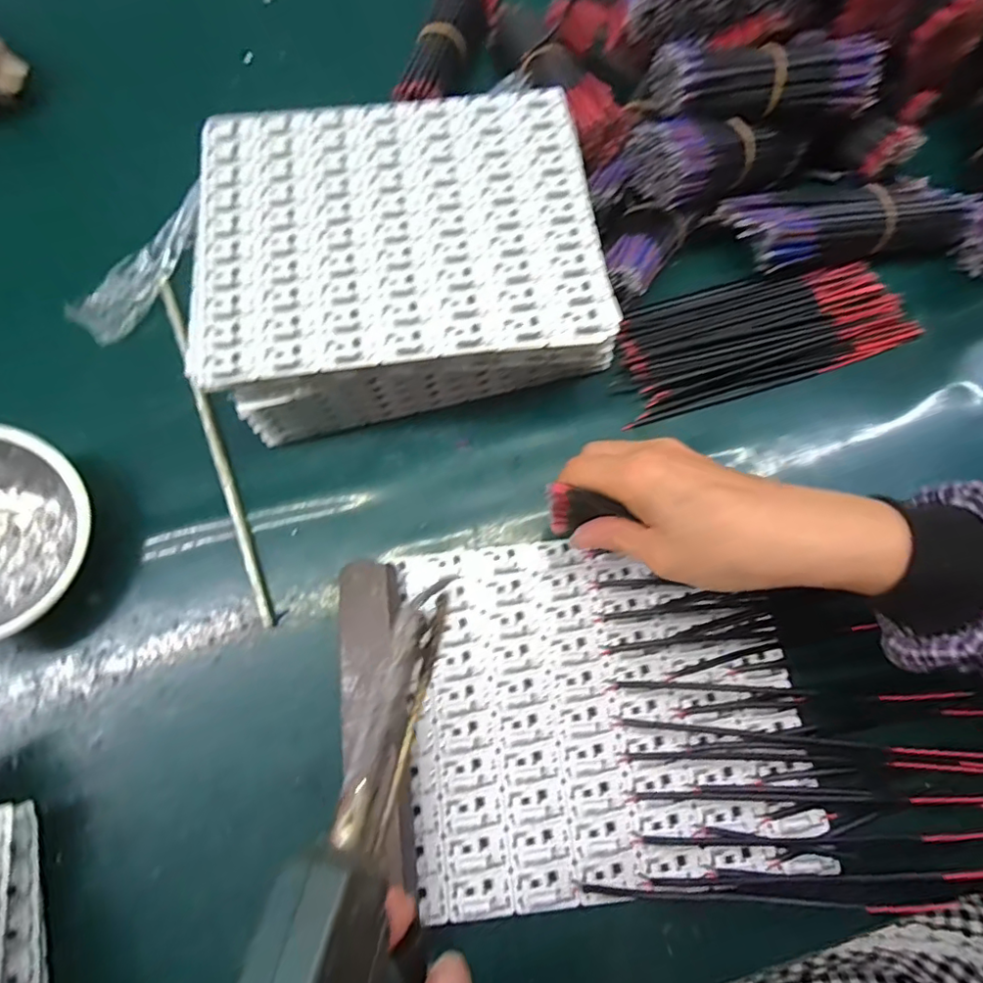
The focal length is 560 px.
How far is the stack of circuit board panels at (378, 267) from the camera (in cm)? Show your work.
Edges: (189, 310), (621, 310)
True size ~ 29.7 cm
Size in pixels = 621 - 189 = 432 px
Distance from the camera = focal length * true size / size in pixels = 560 * 29.7 / 432 = 38.5 cm
